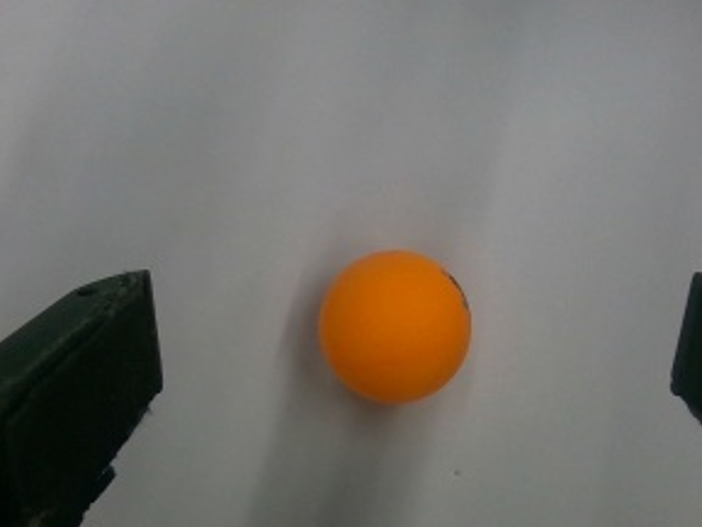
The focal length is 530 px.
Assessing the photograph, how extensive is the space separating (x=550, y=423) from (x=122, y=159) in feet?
0.521

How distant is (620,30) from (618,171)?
0.053 metres

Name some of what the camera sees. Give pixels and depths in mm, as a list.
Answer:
- ball (397,326): 128 mm

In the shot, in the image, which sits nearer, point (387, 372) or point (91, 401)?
point (91, 401)

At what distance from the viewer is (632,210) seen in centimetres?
17.3

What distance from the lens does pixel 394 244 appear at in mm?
169

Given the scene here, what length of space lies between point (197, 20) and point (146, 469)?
14.5cm

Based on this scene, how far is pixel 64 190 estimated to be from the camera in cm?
16.8

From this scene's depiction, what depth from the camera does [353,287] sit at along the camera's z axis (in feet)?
0.435

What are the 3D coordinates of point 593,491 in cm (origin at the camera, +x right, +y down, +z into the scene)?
(7.5, 7.0, 16.0)

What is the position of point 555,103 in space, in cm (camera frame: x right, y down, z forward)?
(7.0, -5.5, 17.8)

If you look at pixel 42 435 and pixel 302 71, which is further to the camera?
pixel 302 71

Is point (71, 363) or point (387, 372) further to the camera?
point (387, 372)

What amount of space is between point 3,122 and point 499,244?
0.164 metres

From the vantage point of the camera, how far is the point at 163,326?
16.3 centimetres

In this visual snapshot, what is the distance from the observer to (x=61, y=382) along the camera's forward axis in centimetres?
6.3

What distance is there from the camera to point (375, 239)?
0.169 meters

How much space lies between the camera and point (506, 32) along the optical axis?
0.181 metres
